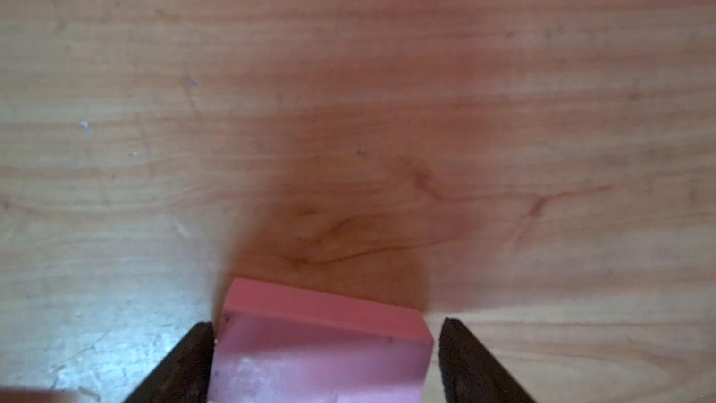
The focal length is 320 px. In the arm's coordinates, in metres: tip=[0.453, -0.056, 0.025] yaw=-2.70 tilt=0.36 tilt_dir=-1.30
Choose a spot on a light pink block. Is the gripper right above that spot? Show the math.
Light pink block: pixel (316, 372)
Where the gripper would land: (331, 341)
Error right in the picture ≈ -0.004 m
Error up in the picture ≈ -0.002 m
Picture right, in the arm's axes = (cos(yaw), sin(yaw)) = (cos(-2.70), sin(-2.70)) = (-0.904, -0.427)
Picture up, in the arm's axes = (-sin(yaw), cos(yaw)) = (0.427, -0.904)
Move = error right * picture right + error up * picture up = -0.004 * (-0.904, -0.427) + (-0.002) * (0.427, -0.904) = (0.003, 0.004) m
New position = tip + move = (0.453, -0.056) + (0.003, 0.004) = (0.456, -0.052) m
Distance to move = sqrt(0.003^2 + 0.004^2) = 0.005 m
Lined up (within 0.02 m)? 0.005 < 0.02, so yes
